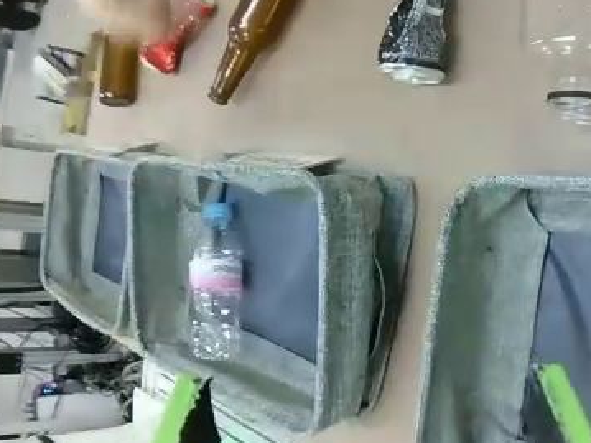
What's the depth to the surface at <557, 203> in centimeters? Approximately 38.9 centimetres
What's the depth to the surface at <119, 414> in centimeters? Approximately 254.1 centimetres
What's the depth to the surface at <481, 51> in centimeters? Approximately 45.5 centimetres
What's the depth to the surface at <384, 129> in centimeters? Approximately 52.5 centimetres
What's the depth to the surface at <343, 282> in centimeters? Approximately 44.7 centimetres
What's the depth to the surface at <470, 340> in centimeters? Approximately 41.2 centimetres
